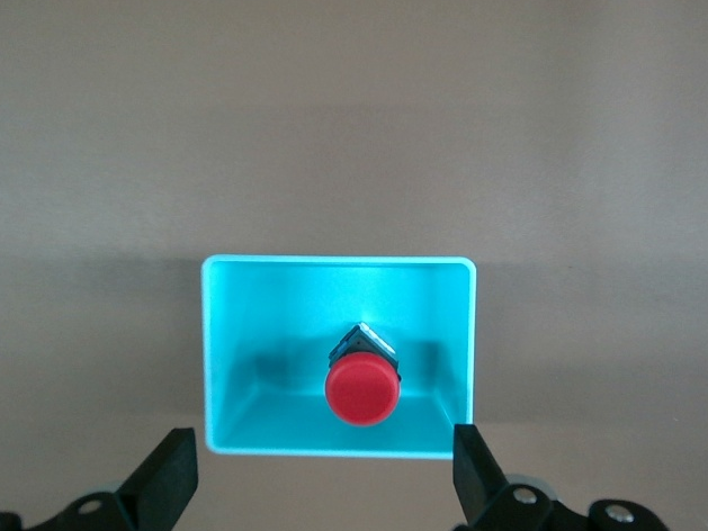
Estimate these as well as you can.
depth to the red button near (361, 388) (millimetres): 221
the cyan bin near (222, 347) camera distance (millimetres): 246
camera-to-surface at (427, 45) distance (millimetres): 290
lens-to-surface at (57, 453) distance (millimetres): 314
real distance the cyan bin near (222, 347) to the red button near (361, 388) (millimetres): 84
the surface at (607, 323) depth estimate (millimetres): 295
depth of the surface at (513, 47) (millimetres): 288
